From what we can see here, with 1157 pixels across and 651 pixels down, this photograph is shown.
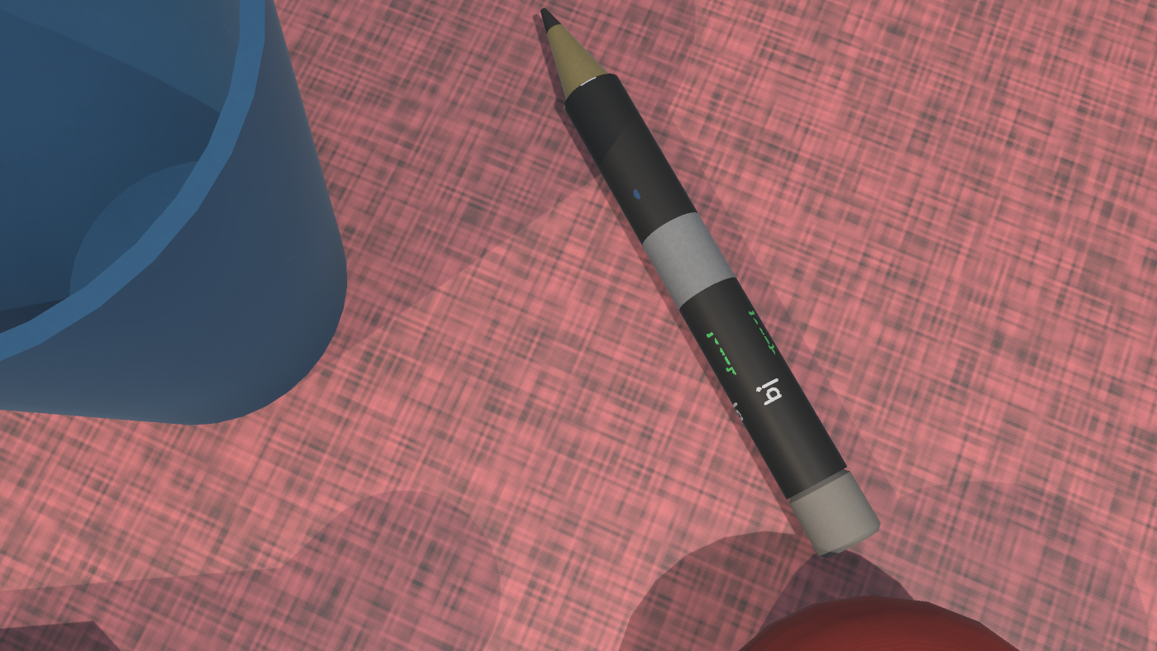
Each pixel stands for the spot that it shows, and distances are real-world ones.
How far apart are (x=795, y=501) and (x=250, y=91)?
0.409 feet

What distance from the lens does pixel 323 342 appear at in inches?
8.03

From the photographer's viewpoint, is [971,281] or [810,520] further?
[971,281]

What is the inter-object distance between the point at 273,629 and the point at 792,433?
0.351ft

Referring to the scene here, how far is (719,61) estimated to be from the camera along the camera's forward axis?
226mm

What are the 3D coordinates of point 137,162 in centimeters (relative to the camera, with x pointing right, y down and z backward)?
(-9.2, -3.4, -21.0)

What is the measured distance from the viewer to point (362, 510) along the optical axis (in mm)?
201

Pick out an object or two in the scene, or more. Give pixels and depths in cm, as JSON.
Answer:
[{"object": "marker", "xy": [712, 302], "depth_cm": 19.8}]

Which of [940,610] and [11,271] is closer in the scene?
[940,610]

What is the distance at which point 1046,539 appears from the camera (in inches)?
7.81

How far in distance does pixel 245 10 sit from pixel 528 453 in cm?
11.0

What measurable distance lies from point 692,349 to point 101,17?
0.413 feet

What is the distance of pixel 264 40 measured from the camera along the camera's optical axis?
0.387 ft

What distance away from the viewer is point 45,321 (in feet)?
0.36

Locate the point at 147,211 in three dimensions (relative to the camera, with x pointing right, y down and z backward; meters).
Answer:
(-0.091, -0.024, -0.213)

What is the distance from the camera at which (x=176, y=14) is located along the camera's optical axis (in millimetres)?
170

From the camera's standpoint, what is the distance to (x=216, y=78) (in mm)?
185

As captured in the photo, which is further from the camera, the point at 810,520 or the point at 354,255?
the point at 354,255
